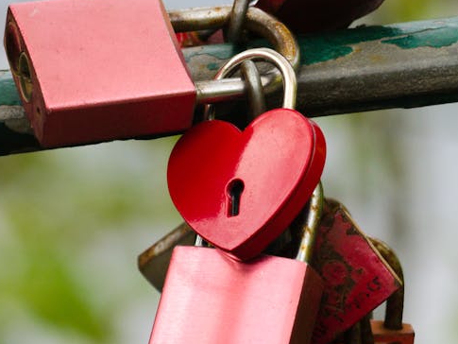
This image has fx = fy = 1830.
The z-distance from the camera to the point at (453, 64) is 43 cm.
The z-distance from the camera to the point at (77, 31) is 42 cm.
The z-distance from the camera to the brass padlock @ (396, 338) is 48 cm.
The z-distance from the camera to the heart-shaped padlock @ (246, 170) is 43 cm.
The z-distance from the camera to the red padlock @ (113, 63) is 42 cm.
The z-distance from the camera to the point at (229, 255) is 44 cm.
